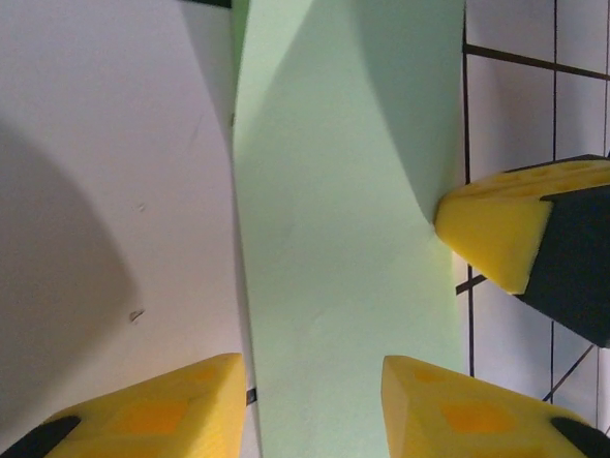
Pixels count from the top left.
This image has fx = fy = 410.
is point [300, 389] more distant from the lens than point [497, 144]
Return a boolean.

False

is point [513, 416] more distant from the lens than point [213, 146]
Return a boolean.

False

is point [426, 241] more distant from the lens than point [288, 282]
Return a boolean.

True

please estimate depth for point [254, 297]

The camera is 10.8 centimetres from point [254, 297].

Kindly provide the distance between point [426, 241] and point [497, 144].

About 6.9 centimetres, straight-line.

